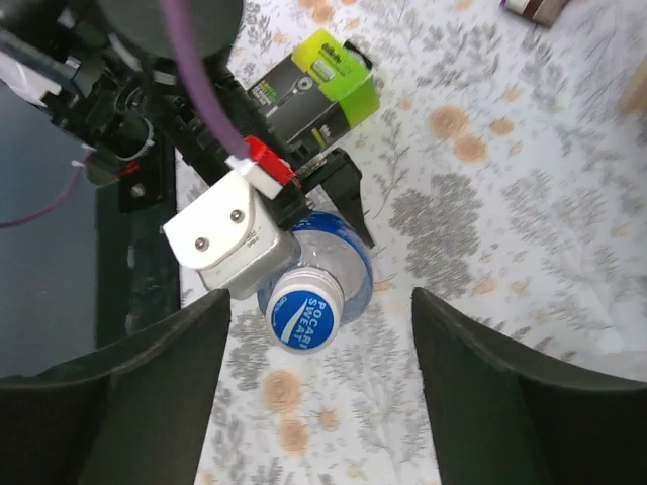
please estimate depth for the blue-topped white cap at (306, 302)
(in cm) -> 15.2 centimeters
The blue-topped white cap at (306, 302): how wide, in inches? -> 1.1 inches
